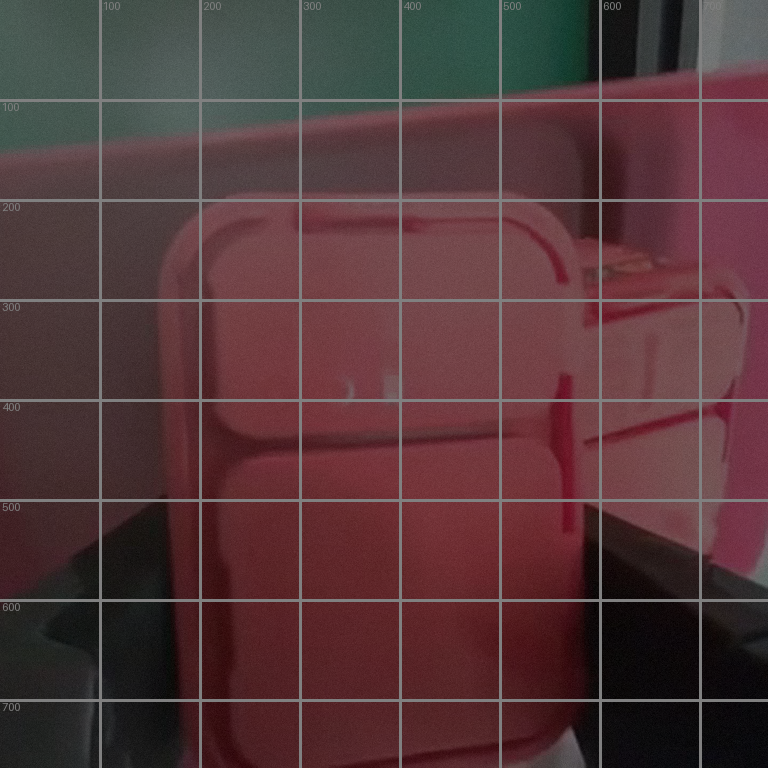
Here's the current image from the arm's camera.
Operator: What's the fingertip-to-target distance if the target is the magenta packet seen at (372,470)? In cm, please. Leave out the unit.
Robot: 3.9
